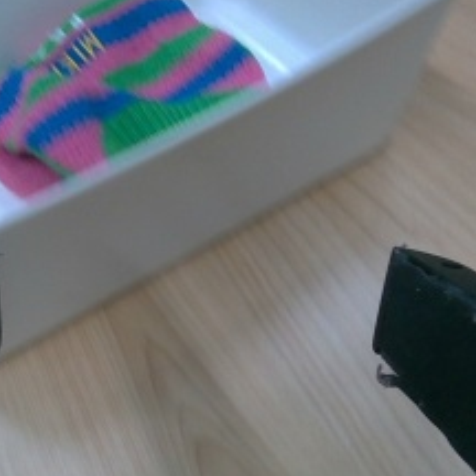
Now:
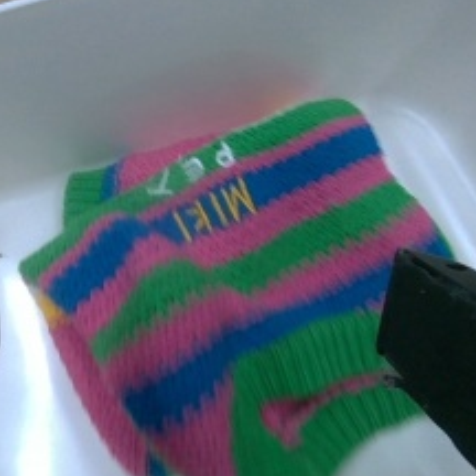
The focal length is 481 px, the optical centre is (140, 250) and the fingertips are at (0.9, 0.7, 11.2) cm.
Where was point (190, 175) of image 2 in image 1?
[57, 39]
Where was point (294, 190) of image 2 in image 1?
[130, 34]
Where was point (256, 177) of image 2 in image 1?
[101, 29]
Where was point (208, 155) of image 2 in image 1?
[65, 24]
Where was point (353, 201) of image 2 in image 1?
[176, 38]
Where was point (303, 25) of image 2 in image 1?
out of view
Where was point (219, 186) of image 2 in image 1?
[77, 40]
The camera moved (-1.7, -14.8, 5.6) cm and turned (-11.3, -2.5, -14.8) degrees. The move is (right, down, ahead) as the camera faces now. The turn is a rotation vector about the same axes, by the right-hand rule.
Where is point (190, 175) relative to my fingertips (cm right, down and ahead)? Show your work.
Same point in image 1: (57, 39)
Lens distortion: small
Corrected for the turn = (57, 39) rotated by (11.3, 2.5, 14.8) degrees = (146, -98)
Shift in y = -98 - 175 = -273 px
Pixels from centre = -98 - 250 = -348 px
Depth = (focal length * move down - pixels from centre * move ahead) / shift = (481 * (-14.8) - (-348) * 5.6) / (-273) = (-7118.8 - (-1948.8)) / (-273) = -5170 / (-273) = 18.9 cm
Right of the camera = (x - centre x) * depth / focal length = (190 - 140) * 18.9 / 481 = 2.0 cm
Down from the camera = (y - centre y) * depth / focal length = (175 - 250) * 18.9 / 481 = -2.9 cm
From the fingertips = (right, down, depth) - fingertips = (2.0, -2.9, 18.9) - (0.9, 0.7, 11.2) = (1.1, -3.6, 7.7) cm
Between the fingers? no
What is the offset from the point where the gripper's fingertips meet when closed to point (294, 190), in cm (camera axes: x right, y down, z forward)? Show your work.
Same point in image 1: (130, 34)
Lens distortion: small
Corrected for the turn = (130, 34) rotated by (11.3, 2.5, 14.8) degrees = (226, -84)
Shift in y = -84 - 190 = -274 px
Pixels from centre = -84 - 250 = -334 px
Depth = (focal length * move down - pixels from centre * move ahead) / shift = (481 * (-14.8) - (-334) * 5.6) / (-274) = (-7118.8 - (-1870.4)) / (-274) = -5248.4 / (-274) = 19.2 cm
Right of the camera = (x - centre x) * depth / focal length = (294 - 140) * 19.2 / 481 = 6.1 cm
Down from the camera = (y - centre y) * depth / focal length = (190 - 250) * 19.2 / 481 = -2.4 cm
From the fingertips = (right, down, depth) - fingertips = (6.1, -2.4, 19.2) - (0.9, 0.7, 11.2) = (5.2, -3.1, 8.0) cm
Between the fingers? no
